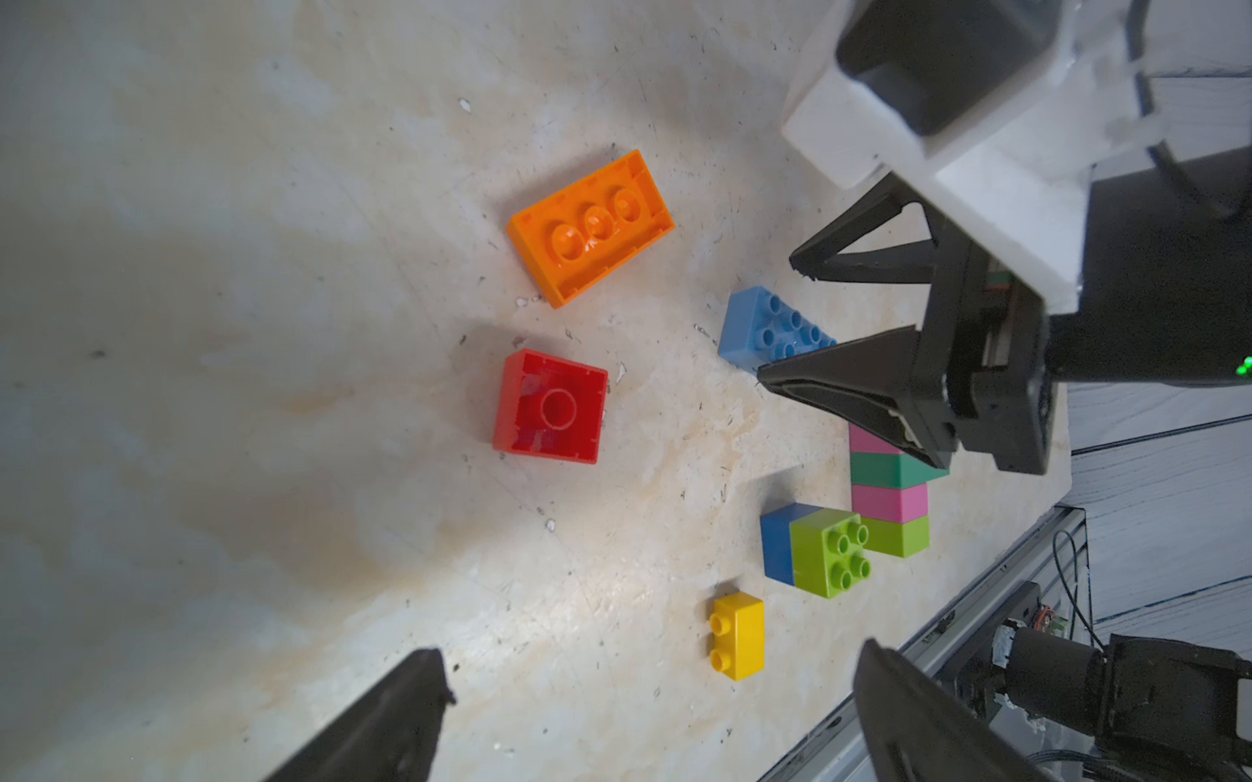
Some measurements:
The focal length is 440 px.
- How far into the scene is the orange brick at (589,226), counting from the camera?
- approx. 16.6 centimeters
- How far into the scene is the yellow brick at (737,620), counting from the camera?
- approx. 19.9 centimeters
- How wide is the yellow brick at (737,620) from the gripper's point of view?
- approx. 2.4 centimeters
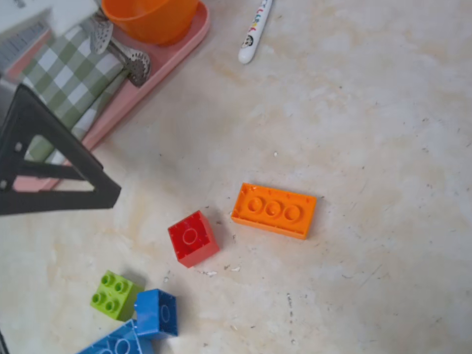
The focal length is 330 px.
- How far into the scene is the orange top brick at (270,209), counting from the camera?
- approx. 27.0 centimeters
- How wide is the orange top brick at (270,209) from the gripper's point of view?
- approx. 3.4 centimeters
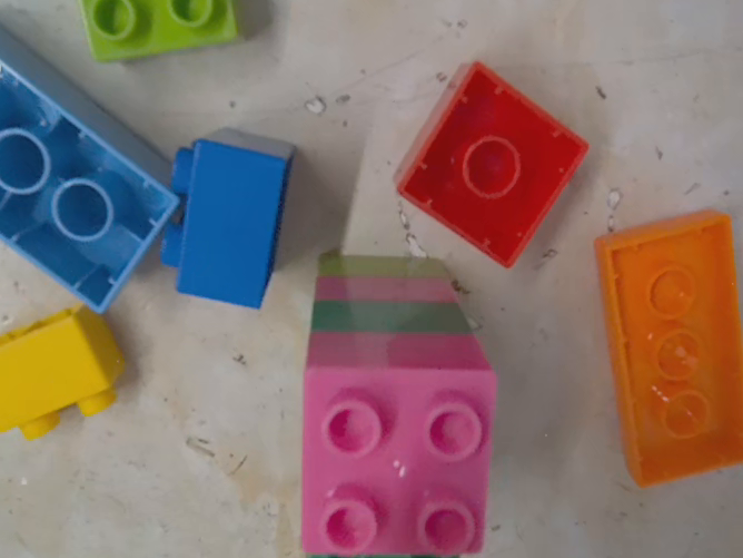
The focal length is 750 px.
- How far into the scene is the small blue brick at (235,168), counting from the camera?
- approx. 15.9 centimeters
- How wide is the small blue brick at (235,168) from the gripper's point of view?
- approx. 2.0 centimeters
